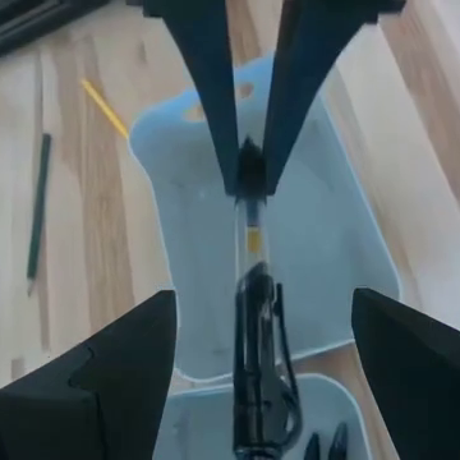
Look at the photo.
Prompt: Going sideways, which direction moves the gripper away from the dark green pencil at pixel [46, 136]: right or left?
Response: Right

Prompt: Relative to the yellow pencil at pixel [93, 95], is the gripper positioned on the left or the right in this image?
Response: Right

